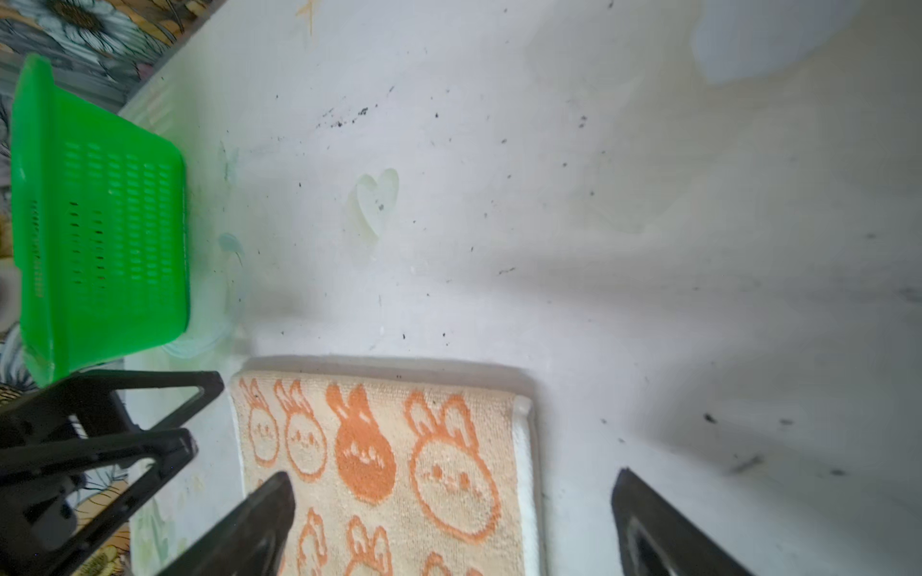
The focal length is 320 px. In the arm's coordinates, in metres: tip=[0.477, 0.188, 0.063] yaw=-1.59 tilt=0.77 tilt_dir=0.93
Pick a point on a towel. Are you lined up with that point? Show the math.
Towel: pixel (405, 461)
Going straight down, the gripper lands at: (514, 436)
Offset right in the picture ≈ -0.063 m
Offset up in the picture ≈ -0.029 m
Picture right, in the arm's axes = (cos(yaw), sin(yaw)) = (cos(-1.59), sin(-1.59)) = (-0.019, -1.000)
Picture up, in the arm's axes = (-sin(yaw), cos(yaw)) = (1.000, -0.019)
Move = offset right * picture right + offset up * picture up = -0.063 * (-0.019, -1.000) + (-0.029) * (1.000, -0.019) = (-0.028, 0.064) m
Target = tip + move = (0.477, 0.188) + (-0.028, 0.064) = (0.449, 0.252) m
Length of the move = sqrt((-0.028)^2 + 0.064^2) = 0.070 m
Lined up (within 0.02 m)? 0.070 >= 0.02, so no
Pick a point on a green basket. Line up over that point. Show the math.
Green basket: pixel (97, 174)
Going straight down, the gripper lands at: (514, 436)
Offset right in the picture ≈ -0.345 m
Offset up in the picture ≈ 0.144 m
Picture right, in the arm's axes = (cos(yaw), sin(yaw)) = (cos(-1.59), sin(-1.59)) = (-0.019, -1.000)
Picture up, in the arm's axes = (-sin(yaw), cos(yaw)) = (1.000, -0.019)
Move = offset right * picture right + offset up * picture up = -0.345 * (-0.019, -1.000) + 0.144 * (1.000, -0.019) = (0.151, 0.342) m
Target = tip + move = (0.477, 0.188) + (0.151, 0.342) = (0.628, 0.530) m
Length of the move = sqrt(0.151^2 + 0.342^2) = 0.374 m
Lined up before the move (within 0.02 m)? 0.374 >= 0.02, so no
